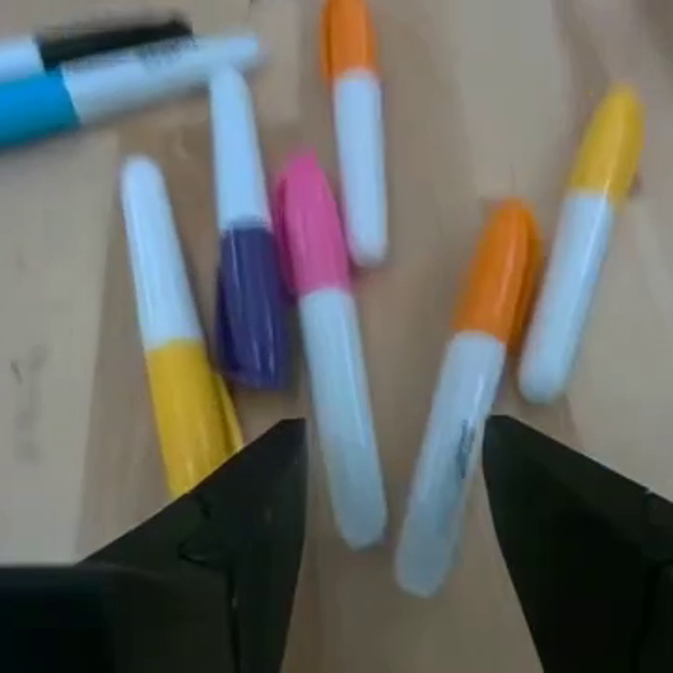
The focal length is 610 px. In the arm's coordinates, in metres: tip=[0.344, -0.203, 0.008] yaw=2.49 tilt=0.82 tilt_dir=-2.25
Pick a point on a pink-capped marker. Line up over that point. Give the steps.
Pink-capped marker: pixel (326, 356)
Where the gripper would land: (394, 469)
Gap right in the picture ≈ -0.014 m
Gap up in the picture ≈ 0.021 m
Picture right, in the arm's axes = (cos(yaw), sin(yaw)) = (cos(2.49), sin(2.49)) = (-0.795, 0.606)
Picture up, in the arm's axes = (-sin(yaw), cos(yaw)) = (-0.606, -0.795)
Move = gap right × picture right + gap up × picture up = -0.014 × (-0.795, 0.606) + 0.021 × (-0.606, -0.795) = (-0.002, -0.025) m
Target = tip + move = (0.344, -0.203) + (-0.002, -0.025) = (0.342, -0.228) m
Distance to move = √((-0.002)² + (-0.025)²) = 0.025 m
Already lined up (within 0.02 m)? 0.025 ≥ 0.02, so no
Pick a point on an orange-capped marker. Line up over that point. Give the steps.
Orange-capped marker: pixel (464, 404)
Where the gripper would land: (394, 469)
Gap right in the picture ≈ 0.014 m
Gap up in the picture ≈ 0.010 m
Picture right, in the arm's axes = (cos(yaw), sin(yaw)) = (cos(2.49), sin(2.49)) = (-0.795, 0.606)
Picture up, in the arm's axes = (-sin(yaw), cos(yaw)) = (-0.606, -0.795)
Move = gap right × picture right + gap up × picture up = 0.014 × (-0.795, 0.606) + 0.010 × (-0.606, -0.795) = (-0.017, 0.001) m
Target = tip + move = (0.344, -0.203) + (-0.017, 0.001) = (0.327, -0.202) m
Distance to move = √((-0.017)² + 0.001²) = 0.017 m
Already lined up (within 0.02 m)? 0.017 < 0.02, so yes
